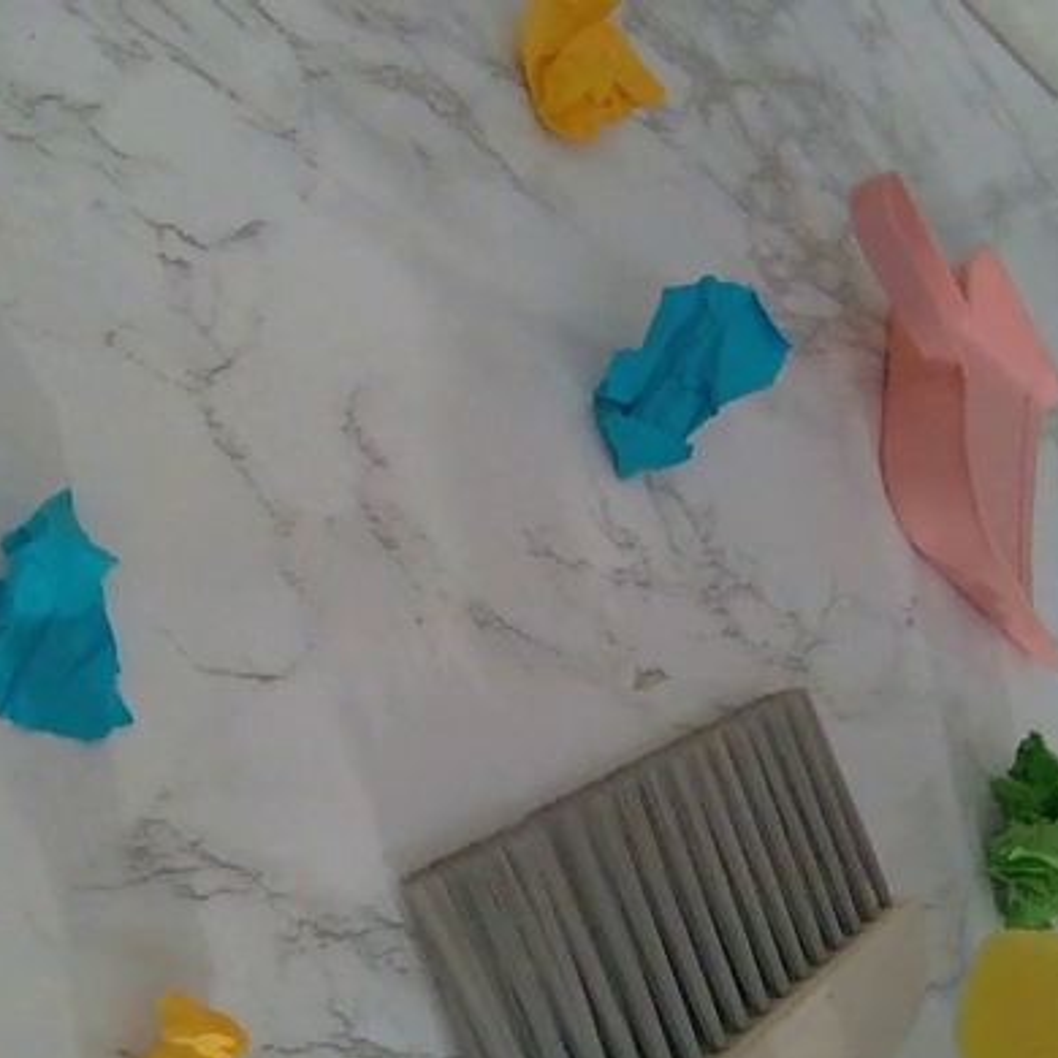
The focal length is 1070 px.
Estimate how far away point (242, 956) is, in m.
0.196
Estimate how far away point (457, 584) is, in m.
0.247
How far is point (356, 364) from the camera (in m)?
0.242
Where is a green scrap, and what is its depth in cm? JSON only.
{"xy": [1056, 861], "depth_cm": 35.8}
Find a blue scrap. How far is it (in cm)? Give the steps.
Position in the image: (50, 676)
Edge pixels: (27, 520), (49, 731)
Apparent size = √((49 - 27)² + (731 - 520)²) = 212 px
True size ≈ 3.6 cm
Depth = focal length × true size / apparent size = 1070 × 3.6 / 212 = 18.2 cm
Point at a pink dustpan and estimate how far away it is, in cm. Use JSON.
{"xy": [953, 481], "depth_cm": 36.8}
